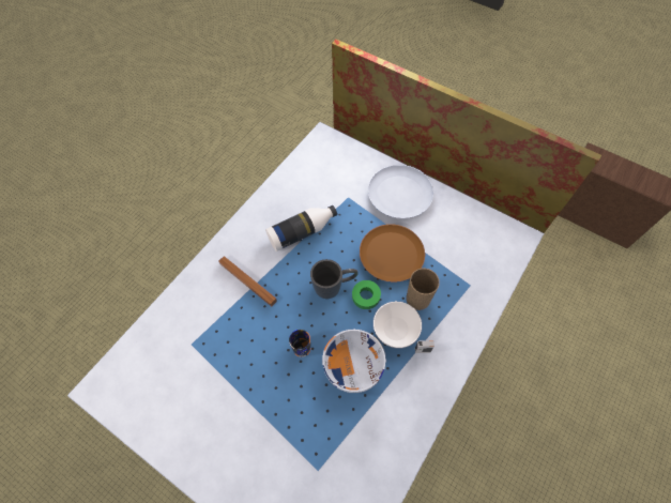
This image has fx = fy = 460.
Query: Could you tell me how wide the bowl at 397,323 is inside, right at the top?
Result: 10.5 centimetres
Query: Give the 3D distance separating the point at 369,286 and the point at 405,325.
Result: 12.5 centimetres
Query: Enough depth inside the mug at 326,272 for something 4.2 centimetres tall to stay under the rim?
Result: yes
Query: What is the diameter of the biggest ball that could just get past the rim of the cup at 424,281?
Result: 6.1 centimetres
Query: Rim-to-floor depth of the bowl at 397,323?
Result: 3.3 centimetres
